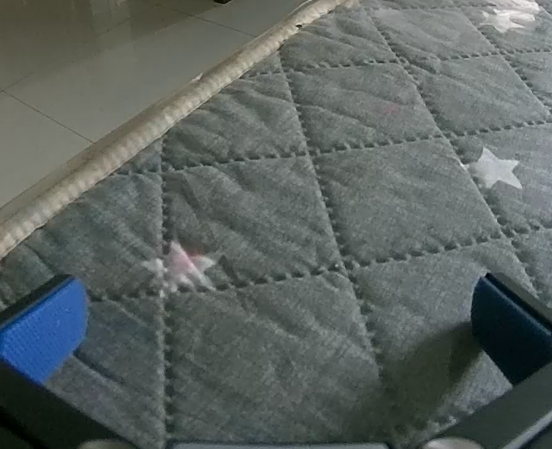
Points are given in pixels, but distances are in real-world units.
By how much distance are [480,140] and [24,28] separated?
1.792 metres

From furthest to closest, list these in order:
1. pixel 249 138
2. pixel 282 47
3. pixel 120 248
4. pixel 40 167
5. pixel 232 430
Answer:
pixel 40 167 → pixel 282 47 → pixel 249 138 → pixel 120 248 → pixel 232 430

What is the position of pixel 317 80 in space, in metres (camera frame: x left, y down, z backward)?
(-0.017, -0.059, -0.241)

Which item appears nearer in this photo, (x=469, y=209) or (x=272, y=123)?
(x=469, y=209)

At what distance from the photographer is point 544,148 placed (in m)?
0.210

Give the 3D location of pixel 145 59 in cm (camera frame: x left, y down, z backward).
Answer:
(35.2, -43.7, -152.4)

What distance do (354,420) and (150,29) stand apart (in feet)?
5.448

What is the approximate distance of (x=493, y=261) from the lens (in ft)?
0.570

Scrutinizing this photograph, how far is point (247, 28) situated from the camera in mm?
1637

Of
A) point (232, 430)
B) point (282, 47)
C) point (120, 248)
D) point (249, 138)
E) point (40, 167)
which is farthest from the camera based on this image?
point (40, 167)

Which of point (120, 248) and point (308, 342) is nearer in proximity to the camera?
point (308, 342)

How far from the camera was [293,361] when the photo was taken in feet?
0.497

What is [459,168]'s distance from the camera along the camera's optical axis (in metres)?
0.203

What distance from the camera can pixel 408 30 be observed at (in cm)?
27.3

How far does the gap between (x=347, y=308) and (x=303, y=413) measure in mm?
35

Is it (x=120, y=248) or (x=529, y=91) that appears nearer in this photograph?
(x=120, y=248)

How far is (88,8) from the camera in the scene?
69.03 inches

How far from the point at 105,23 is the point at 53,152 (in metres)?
0.611

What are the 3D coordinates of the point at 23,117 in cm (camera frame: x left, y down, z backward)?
(62.2, -25.0, -134.9)

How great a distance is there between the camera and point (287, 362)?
151mm

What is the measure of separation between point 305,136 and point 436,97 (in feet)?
0.201

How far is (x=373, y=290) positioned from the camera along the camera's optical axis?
0.167 m

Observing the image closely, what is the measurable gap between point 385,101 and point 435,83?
28mm
